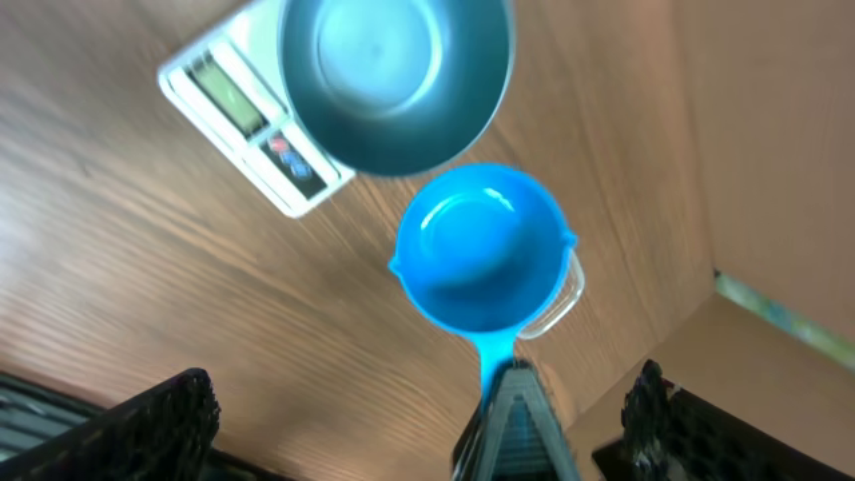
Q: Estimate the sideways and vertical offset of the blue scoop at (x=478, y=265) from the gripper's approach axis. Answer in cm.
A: right: 2.7 cm, down: 4.4 cm
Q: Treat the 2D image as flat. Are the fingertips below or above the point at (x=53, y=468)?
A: above
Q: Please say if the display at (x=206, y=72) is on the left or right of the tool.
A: left
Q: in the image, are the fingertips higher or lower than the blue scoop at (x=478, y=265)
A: lower
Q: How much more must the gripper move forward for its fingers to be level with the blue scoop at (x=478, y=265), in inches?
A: around 5.4 in
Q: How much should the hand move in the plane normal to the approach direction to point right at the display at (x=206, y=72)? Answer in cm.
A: left: 16.2 cm, up: 4.4 cm
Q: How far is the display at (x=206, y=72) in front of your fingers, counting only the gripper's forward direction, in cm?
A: around 26.4 cm
